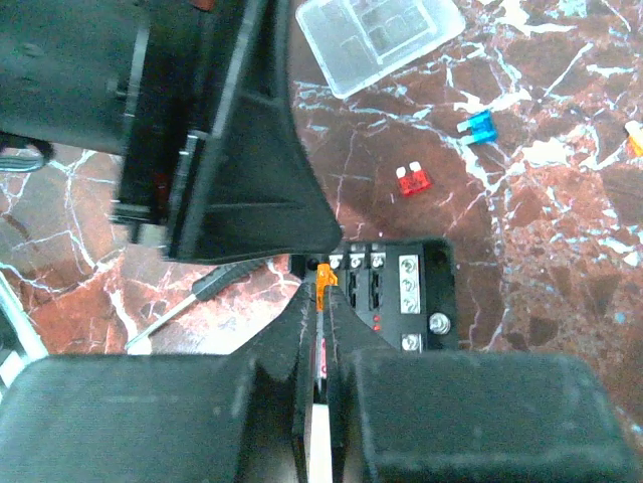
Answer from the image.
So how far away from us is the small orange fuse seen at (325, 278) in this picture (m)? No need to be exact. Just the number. 0.15
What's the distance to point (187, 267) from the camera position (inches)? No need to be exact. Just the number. 11
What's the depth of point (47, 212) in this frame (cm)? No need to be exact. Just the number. 34
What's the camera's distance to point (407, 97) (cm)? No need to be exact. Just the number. 25
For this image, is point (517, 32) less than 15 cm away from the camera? No.
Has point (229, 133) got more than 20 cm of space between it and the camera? No.
